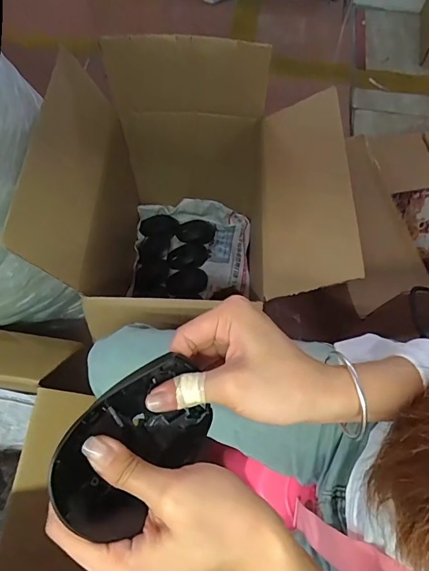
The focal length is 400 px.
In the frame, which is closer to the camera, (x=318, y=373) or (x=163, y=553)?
(x=163, y=553)

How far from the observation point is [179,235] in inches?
44.66

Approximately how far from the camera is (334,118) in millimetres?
765

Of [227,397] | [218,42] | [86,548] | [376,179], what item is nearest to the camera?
[86,548]

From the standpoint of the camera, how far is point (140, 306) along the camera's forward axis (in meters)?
0.676

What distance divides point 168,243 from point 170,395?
0.911 meters

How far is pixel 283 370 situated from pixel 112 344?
1.185ft

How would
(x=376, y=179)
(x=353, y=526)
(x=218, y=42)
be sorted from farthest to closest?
(x=376, y=179)
(x=218, y=42)
(x=353, y=526)

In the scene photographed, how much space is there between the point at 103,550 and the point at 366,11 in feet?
8.174

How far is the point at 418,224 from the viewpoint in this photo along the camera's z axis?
3.368 feet

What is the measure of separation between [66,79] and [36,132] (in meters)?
0.154

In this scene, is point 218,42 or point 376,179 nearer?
point 218,42

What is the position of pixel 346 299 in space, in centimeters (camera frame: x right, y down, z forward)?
(29.2, 3.2, 86.6)

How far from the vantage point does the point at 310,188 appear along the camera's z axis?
2.212 feet

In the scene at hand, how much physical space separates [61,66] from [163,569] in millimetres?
801

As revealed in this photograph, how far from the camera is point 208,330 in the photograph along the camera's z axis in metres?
0.254

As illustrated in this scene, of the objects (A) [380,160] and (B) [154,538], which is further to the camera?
(A) [380,160]

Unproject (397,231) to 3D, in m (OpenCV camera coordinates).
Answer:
(0.467, -0.138, 1.006)

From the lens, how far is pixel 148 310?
678 mm

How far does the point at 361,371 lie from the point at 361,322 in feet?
2.028

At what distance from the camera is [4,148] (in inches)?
23.44

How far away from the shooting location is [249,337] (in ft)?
0.786

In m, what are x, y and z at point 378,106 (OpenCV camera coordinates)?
(0.668, -0.728, 1.608)
